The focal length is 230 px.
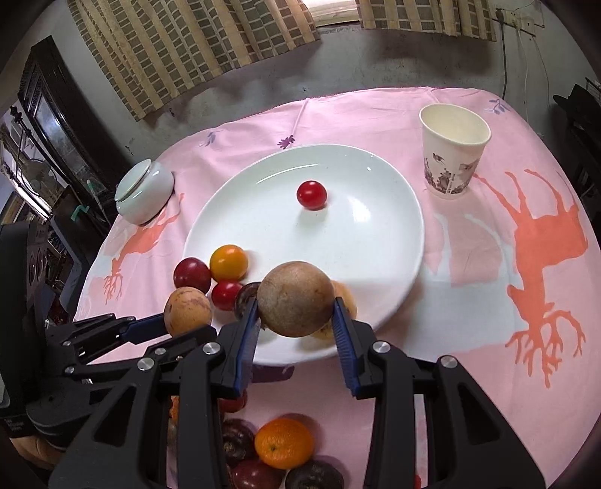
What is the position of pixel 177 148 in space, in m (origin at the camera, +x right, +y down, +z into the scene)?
(-0.321, -0.261, 0.516)

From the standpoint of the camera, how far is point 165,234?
1.100 ft

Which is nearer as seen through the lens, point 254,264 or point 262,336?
point 262,336

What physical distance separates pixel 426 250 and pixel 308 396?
166 millimetres

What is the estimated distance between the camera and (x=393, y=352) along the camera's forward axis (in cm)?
7.1

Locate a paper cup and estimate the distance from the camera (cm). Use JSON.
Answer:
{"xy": [453, 149], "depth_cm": 14.9}

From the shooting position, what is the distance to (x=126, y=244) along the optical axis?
0.381 metres

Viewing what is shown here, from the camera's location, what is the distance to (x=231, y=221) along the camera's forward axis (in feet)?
0.949

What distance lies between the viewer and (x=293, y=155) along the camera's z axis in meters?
0.288

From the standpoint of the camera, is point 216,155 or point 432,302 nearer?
point 432,302

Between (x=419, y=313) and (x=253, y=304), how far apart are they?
13.6 cm

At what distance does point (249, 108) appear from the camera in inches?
33.83

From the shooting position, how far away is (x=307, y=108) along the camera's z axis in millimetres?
380

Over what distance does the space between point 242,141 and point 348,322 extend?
1.326 ft

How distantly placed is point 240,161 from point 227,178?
38 millimetres

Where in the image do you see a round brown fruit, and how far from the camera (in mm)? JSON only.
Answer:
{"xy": [296, 299], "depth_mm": 105}

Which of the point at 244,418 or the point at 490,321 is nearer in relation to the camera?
the point at 490,321

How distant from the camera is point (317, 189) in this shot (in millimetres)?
238

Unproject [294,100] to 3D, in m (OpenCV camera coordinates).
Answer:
(-0.014, -0.600, 0.815)
